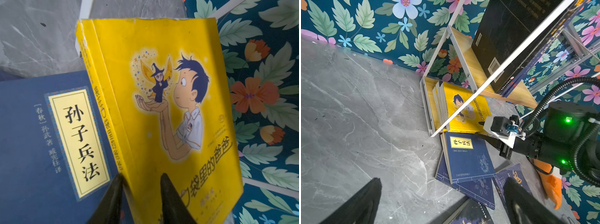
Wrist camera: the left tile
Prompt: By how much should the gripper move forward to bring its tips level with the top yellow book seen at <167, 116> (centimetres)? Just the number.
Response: 3.2

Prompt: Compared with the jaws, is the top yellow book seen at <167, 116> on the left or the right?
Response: right

